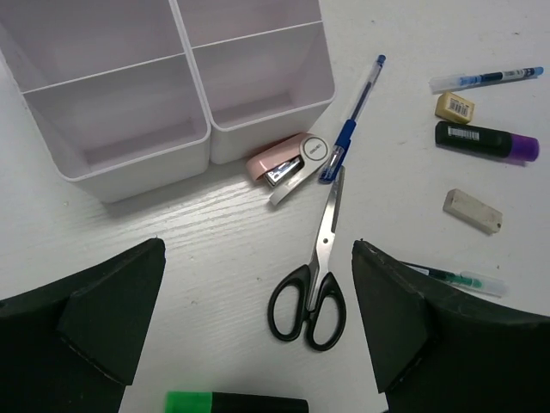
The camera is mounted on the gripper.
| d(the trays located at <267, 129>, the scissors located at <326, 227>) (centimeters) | 10.2 |
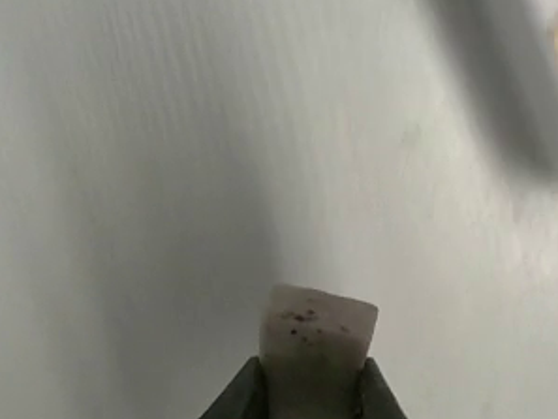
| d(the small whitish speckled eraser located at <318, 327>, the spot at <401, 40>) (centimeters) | 13.1 |
